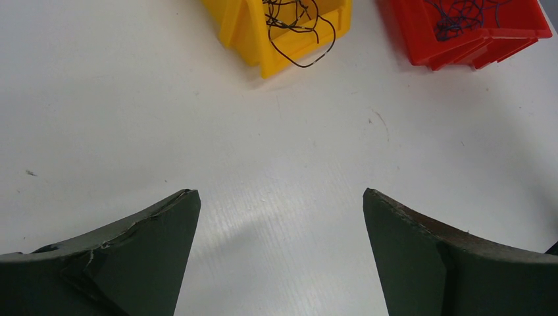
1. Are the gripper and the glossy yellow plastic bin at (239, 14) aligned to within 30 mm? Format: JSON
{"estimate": false}
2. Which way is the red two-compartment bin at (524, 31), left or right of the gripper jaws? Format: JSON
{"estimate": "right"}
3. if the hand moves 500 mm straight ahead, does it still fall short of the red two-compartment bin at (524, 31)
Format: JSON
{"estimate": false}
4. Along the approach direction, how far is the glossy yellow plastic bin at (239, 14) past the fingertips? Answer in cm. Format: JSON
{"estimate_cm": 15.1}
